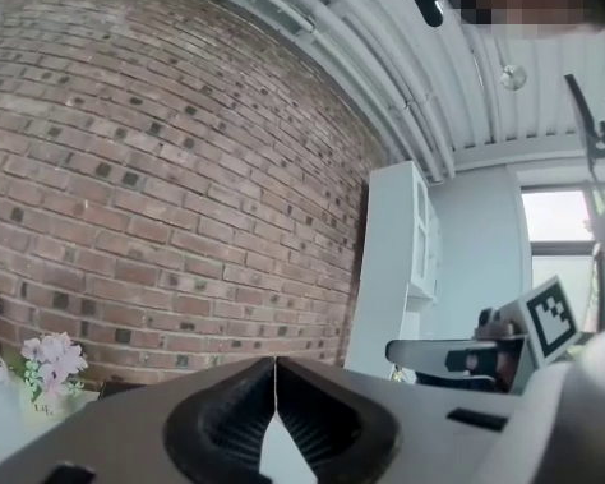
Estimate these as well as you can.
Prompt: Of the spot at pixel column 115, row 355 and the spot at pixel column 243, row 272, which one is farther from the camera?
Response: spot at pixel column 243, row 272

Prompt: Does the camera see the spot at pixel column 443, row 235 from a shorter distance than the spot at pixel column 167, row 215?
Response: nope

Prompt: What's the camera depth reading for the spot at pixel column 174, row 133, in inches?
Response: 18.5

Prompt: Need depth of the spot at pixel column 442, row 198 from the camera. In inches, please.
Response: 72.2

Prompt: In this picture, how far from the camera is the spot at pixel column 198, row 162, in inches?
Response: 20.6

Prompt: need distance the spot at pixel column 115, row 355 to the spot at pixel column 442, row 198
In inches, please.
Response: 101.9

